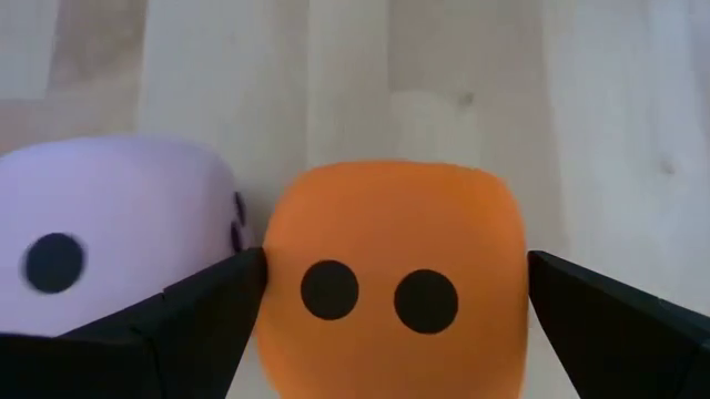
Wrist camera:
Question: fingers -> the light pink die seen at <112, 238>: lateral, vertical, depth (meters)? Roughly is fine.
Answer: Left: 0.08 m, up: 0.01 m, back: 0.01 m.

